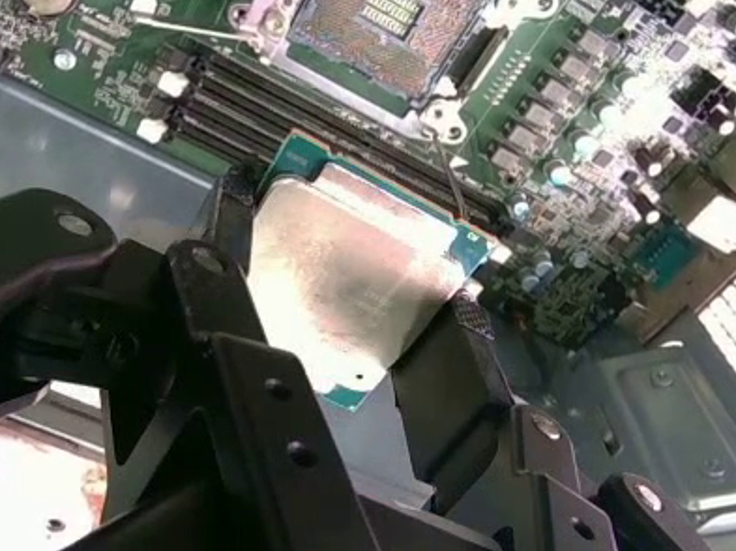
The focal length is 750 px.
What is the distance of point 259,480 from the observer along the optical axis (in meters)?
0.07

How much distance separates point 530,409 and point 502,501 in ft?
0.08

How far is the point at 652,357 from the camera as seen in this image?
11.89 inches

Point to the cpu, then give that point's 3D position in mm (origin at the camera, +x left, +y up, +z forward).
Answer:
[338,250], at (6, 5, 146)

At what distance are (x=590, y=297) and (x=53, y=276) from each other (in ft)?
0.95

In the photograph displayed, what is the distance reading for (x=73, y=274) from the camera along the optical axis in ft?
0.32

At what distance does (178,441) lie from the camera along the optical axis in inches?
3.56

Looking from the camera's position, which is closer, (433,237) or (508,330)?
(433,237)

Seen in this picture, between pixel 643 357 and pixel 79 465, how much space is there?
0.31m

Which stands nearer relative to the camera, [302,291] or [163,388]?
[163,388]

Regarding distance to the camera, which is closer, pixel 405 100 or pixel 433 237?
pixel 433 237

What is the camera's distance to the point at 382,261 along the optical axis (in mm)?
149

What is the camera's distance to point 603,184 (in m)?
0.32

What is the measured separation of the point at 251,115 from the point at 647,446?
0.19 meters

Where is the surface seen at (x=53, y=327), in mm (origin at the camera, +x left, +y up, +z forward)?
(44, -7, 100)

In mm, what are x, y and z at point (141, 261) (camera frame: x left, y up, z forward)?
(36, 2, 114)

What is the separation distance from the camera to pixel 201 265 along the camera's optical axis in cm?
11.3

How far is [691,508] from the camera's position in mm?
243
